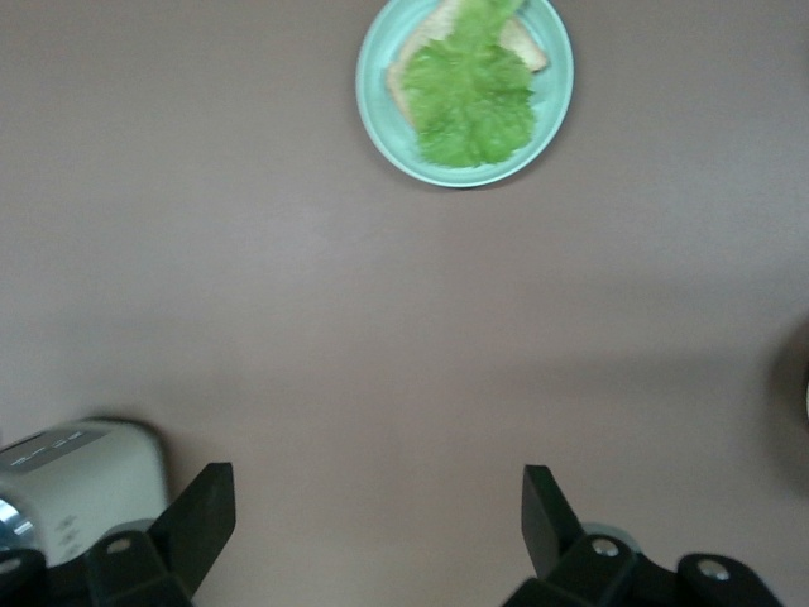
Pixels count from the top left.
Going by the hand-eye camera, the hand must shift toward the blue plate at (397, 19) up.
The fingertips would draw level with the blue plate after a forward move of 32.5 cm.
